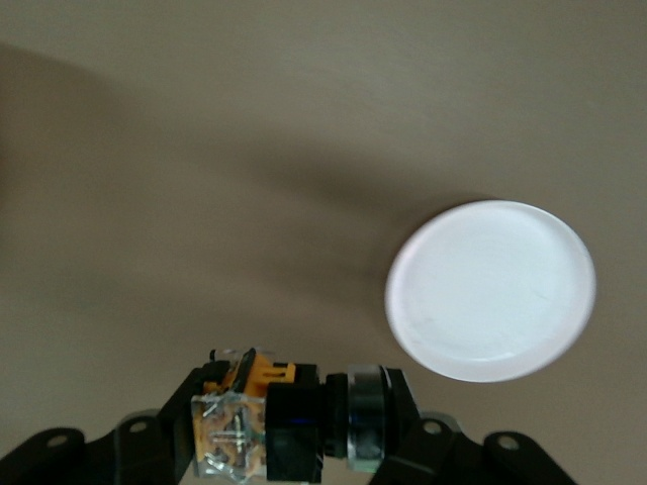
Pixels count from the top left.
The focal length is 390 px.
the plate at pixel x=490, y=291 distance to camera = 38.0 cm.
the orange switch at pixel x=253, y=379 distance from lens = 13.2 cm.
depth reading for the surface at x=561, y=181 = 34.8 cm.
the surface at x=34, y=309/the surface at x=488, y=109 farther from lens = The surface at x=34, y=309.
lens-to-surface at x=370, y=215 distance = 37.2 cm.
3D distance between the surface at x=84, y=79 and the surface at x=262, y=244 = 22.4 cm.
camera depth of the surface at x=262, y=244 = 39.0 cm.
